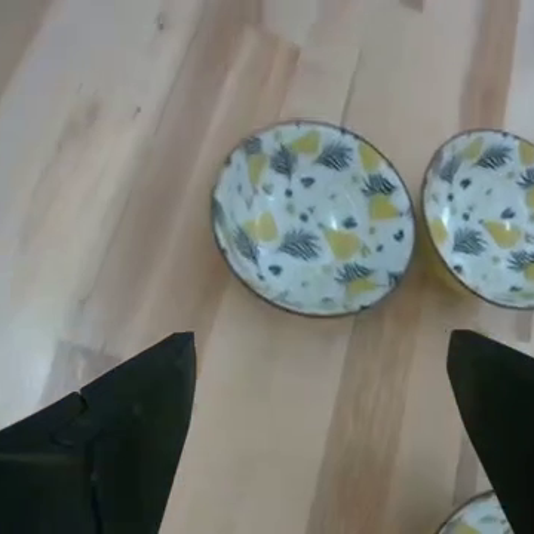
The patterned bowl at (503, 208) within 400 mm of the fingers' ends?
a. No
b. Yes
b
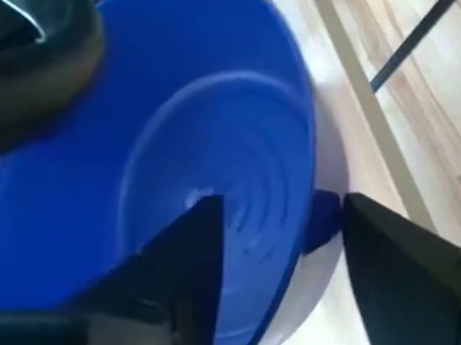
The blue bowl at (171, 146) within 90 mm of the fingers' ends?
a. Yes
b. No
a
